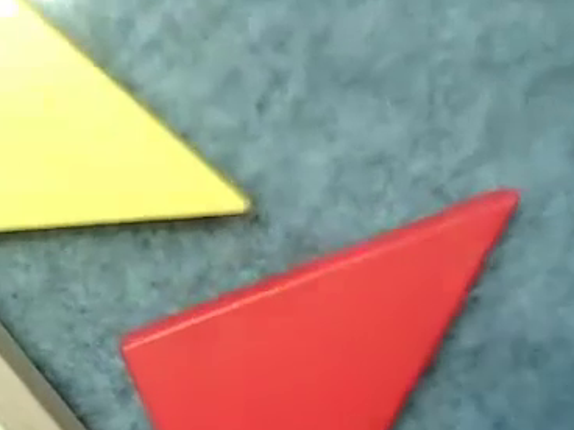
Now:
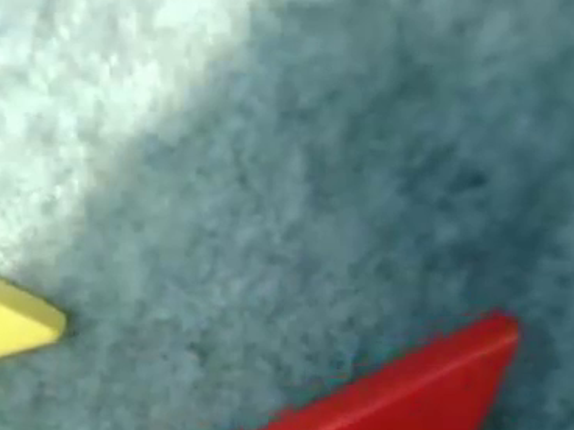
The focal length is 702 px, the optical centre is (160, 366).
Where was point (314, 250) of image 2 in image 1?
[478, 190]
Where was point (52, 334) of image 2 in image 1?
[238, 205]
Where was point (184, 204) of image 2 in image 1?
[375, 126]
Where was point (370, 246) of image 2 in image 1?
[528, 197]
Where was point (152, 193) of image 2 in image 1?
[349, 111]
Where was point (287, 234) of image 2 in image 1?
[457, 171]
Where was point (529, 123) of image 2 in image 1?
out of view
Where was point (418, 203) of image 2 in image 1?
out of view
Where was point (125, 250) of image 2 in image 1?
[313, 157]
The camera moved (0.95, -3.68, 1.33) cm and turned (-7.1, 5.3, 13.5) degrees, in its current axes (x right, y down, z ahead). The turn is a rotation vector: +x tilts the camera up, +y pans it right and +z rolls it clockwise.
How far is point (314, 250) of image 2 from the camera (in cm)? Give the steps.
In image 1: (478, 190)
Lens distortion: small
Corrected for the turn = (478, 190) rotated by (7.1, -5.3, -13.5) degrees = (356, 39)
Shift in y = 39 − 250 = -211 px
Pixels from centre = 39 − 366 = -327 px
Depth = (focal length × move down − pixels from centre × move ahead) / shift = (702 × (-3.68) − (-327) × 1.33) / (-211) = (-2583.36 − (-434.91)) / (-211) = -2148.45 / (-211) = 10.2 cm
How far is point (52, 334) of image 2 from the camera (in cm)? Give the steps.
In image 1: (238, 205)
Lens distortion: small
Corrected for the turn = (238, 205) rotated by (7.1, -5.3, -13.5) degrees = (124, 105)
Shift in y = 105 − 334 = -229 px
Pixels from centre = 105 − 366 = -261 px
Depth = (focal length × move down − pixels from centre × move ahead) / shift = (702 × (-3.68) − (-261) × 1.33) / (-229) = (-2583.36 − (-347.13)) / (-229) = -2236.23 / (-229) = 9.8 cm
